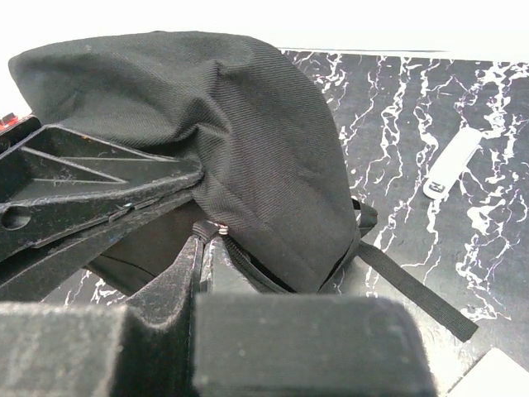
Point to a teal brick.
no teal brick in this image
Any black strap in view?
yes
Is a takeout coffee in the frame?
no
